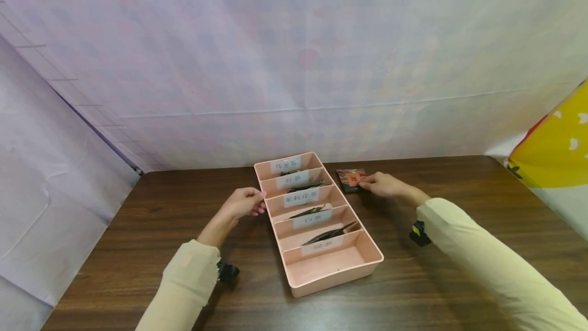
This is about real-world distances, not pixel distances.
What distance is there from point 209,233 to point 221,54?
31.6 centimetres

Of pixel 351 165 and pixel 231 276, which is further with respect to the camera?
pixel 351 165

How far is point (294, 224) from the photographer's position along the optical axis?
1.457ft

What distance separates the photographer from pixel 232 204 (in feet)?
1.298

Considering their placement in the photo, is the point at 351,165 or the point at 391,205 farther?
the point at 351,165

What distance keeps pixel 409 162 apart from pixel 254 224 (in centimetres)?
49.6

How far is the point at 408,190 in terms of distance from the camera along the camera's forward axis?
16.43 inches

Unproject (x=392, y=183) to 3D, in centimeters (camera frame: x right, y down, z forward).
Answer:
(20.9, 3.6, 44.5)

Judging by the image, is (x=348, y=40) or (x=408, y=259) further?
(x=408, y=259)

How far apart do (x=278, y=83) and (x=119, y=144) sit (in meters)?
0.414

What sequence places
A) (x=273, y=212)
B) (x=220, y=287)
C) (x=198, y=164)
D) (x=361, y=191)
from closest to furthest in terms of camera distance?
(x=220, y=287) < (x=273, y=212) < (x=361, y=191) < (x=198, y=164)

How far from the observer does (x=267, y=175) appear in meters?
0.576

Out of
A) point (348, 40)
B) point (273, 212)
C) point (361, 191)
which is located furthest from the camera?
point (361, 191)

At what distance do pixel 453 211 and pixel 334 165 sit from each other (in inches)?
12.51

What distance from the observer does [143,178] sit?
643mm

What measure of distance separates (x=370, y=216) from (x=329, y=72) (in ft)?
1.129

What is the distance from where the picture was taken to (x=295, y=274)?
0.419m

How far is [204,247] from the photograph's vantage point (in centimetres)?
33.9

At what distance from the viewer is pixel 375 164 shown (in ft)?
2.197

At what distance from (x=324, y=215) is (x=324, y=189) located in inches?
2.76

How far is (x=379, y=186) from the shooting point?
453mm

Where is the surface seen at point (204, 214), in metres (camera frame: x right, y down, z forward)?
(-0.195, 0.126, 0.536)

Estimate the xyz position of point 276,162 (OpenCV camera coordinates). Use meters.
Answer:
(-0.025, -0.012, 0.558)
